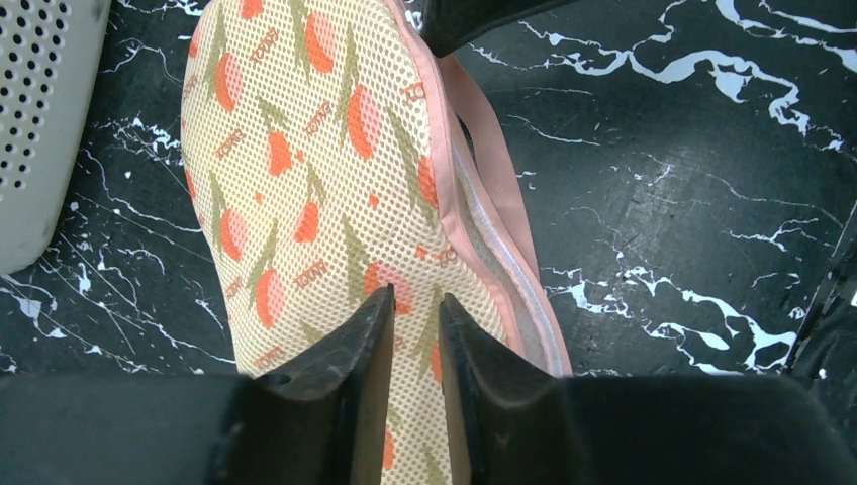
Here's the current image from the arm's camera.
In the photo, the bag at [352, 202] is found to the left of the gripper.
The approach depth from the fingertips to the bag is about 6.2 centimetres.
